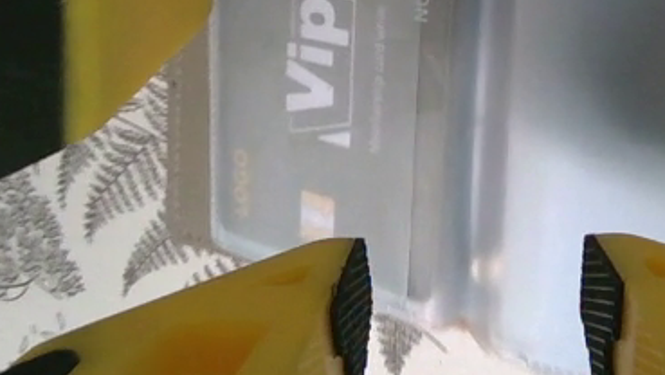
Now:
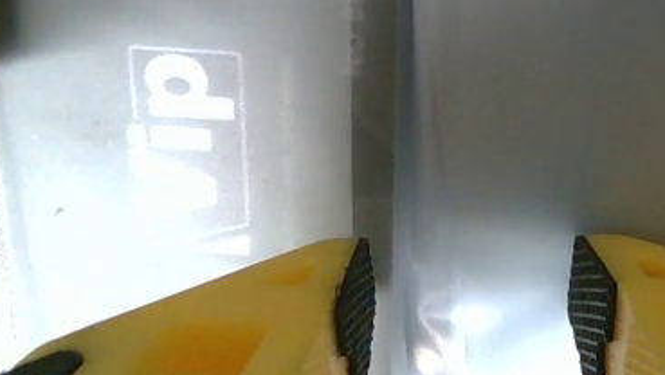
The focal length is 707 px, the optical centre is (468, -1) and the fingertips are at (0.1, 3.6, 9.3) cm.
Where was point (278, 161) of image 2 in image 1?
[372, 78]
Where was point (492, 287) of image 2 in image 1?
[535, 206]
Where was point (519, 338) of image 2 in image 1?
[557, 256]
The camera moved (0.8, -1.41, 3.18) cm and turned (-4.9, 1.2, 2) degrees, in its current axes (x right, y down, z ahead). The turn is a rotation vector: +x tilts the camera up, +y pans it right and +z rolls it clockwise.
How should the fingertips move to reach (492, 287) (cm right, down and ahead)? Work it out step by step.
Same point in image 1: (535, 206)
Lens distortion: small
Without the rotation = (535, 206) rotated by (4.9, -1.2, -2) degrees = (525, 139)
Disparity in y = 139 - 287 = -148 px
Pixels from centre = 139 - (-1) = 140 px
Depth = (focal length * move down - pixels from centre * move ahead) / disparity = (707 * (-1.41) - 140 * 3.18) / (-148) = (-996.87 - 445.2) / (-148) = -1442.07 / (-148) = 9.7 cm
Right of the camera = (x - centre x) * depth / focal length = (492 - 468) * 9.7 / 707 = 0.3 cm
Down from the camera = (y - centre y) * depth / focal length = (287 - (-1)) * 9.7 / 707 = 4.0 cm
Offset = (right, down, depth) - fingertips = (0.3, 4.0, 9.7) - (0.1, 3.6, 9.3) = (0.2, 0.4, 0.4) cm
If I closed now, would that point be between the fingertips? yes
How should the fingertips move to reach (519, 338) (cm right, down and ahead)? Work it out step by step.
Same point in image 1: (557, 256)
Lens distortion: small
Without the rotation = (557, 256) rotated by (4.9, -1.2, -2) degrees = (547, 186)
Disparity in y = 186 - 338 = -152 px
Pixels from centre = 186 - (-1) = 187 px
Depth = (focal length * move down - pixels from centre * move ahead) / disparity = (707 * (-1.41) - 187 * 3.18) / (-152) = (-996.87 - 594.66) / (-152) = -1591.53 / (-152) = 10.5 cm
Right of the camera = (x - centre x) * depth / focal length = (519 - 468) * 10.5 / 707 = 0.8 cm
Down from the camera = (y - centre y) * depth / focal length = (338 - (-1)) * 10.5 / 707 = 5.0 cm
Offset = (right, down, depth) - fingertips = (0.8, 5.0, 10.5) - (0.1, 3.6, 9.3) = (0.7, 1.4, 1.2) cm
If I closed now, would that point be between the fingertips? no
